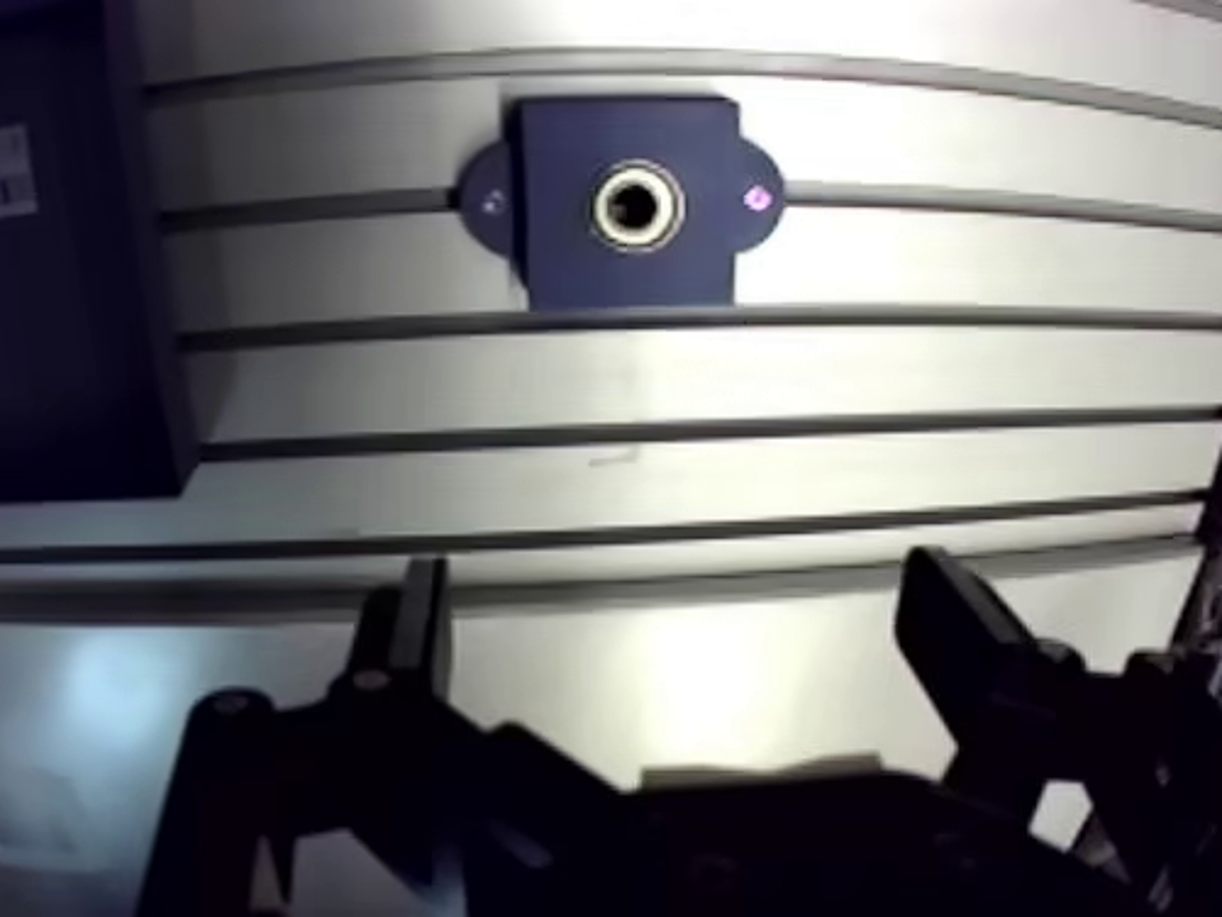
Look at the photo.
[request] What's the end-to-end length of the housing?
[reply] 4.7 inches
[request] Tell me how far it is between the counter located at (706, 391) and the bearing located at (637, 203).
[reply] 3.6 inches
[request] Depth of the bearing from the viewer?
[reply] 12.4 inches
